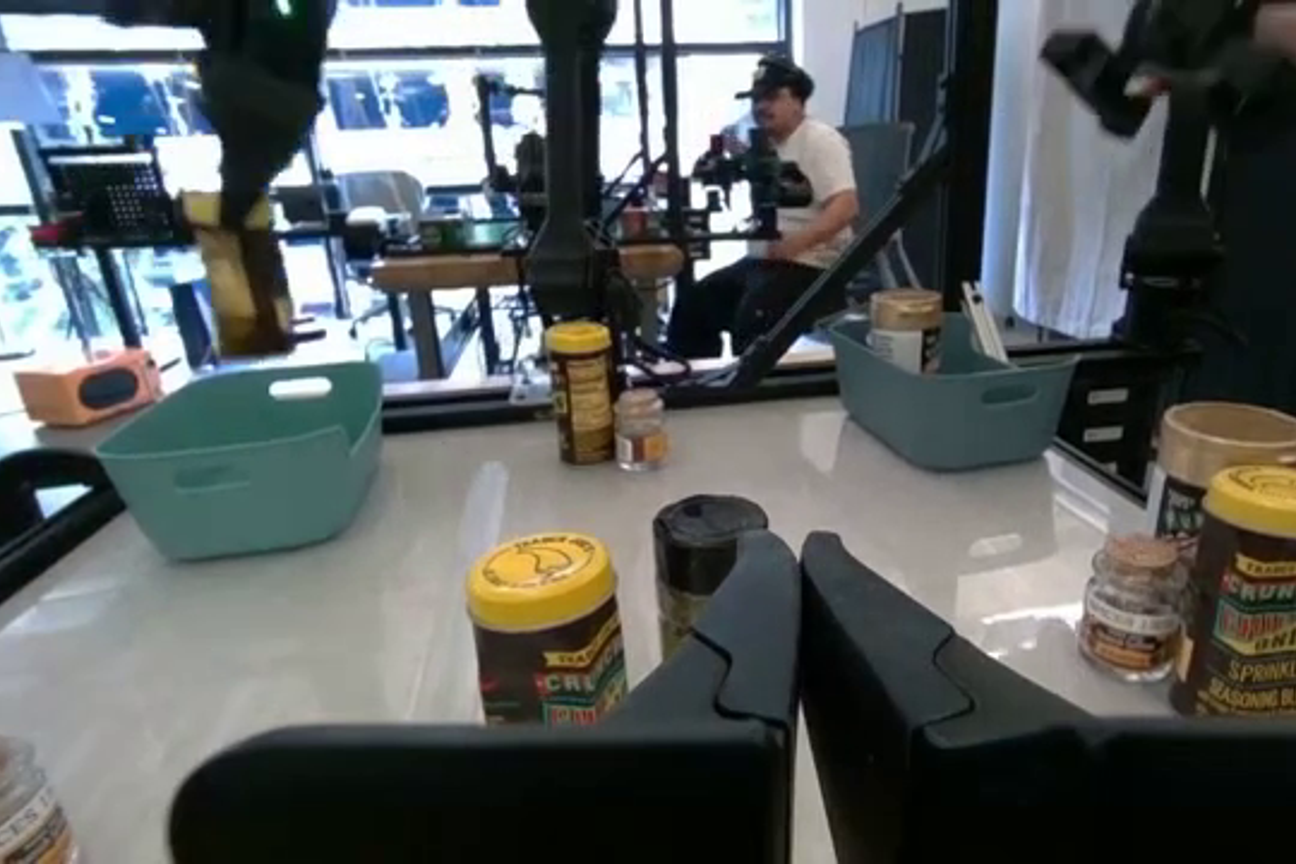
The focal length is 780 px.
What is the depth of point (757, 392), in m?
0.841
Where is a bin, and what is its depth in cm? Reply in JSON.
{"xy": [243, 459], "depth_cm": 48.5}
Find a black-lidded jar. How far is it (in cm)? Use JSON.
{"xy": [706, 548], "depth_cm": 29.2}
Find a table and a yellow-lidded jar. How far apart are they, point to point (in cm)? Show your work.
Table: at (735, 510), depth: about 31.5 cm
Yellow-lidded jar: at (543, 630), depth: about 24.7 cm
Offset across the image: about 7.0 cm
Depth offset = 31.5 - 24.7 = 6.8 cm
Straight-line distance = sqrt(offset across the image^2 + depth offset^2) = sqrt(7.0^2 + 6.8^2) = 9.8 cm
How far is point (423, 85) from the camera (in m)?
3.164
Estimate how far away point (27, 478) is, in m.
0.565
